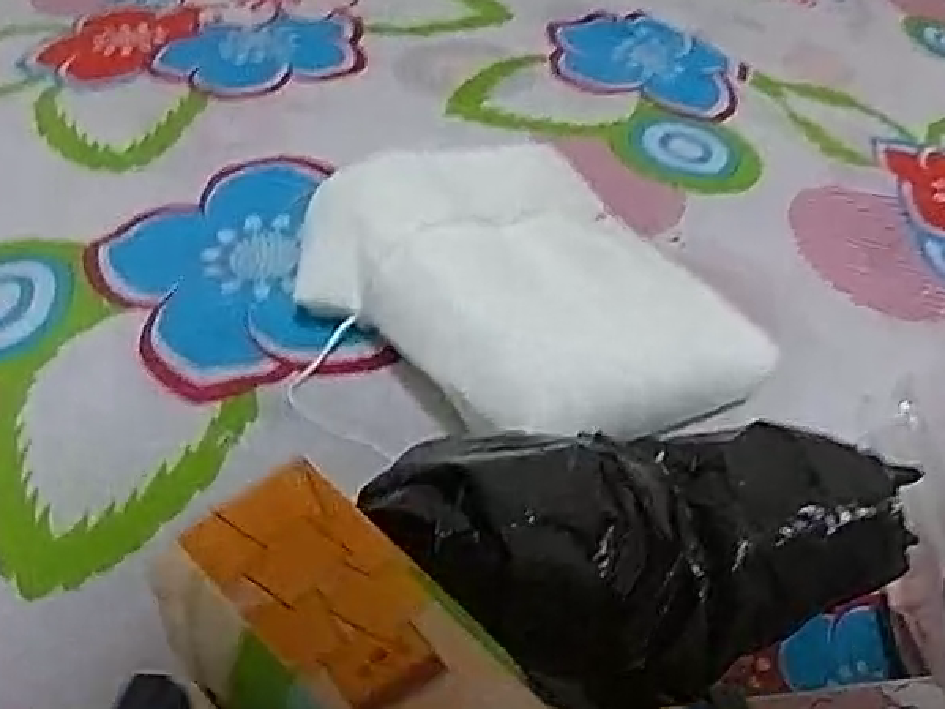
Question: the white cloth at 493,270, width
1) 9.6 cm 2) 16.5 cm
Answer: 1)

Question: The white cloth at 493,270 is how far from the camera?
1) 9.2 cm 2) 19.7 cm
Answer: 2)

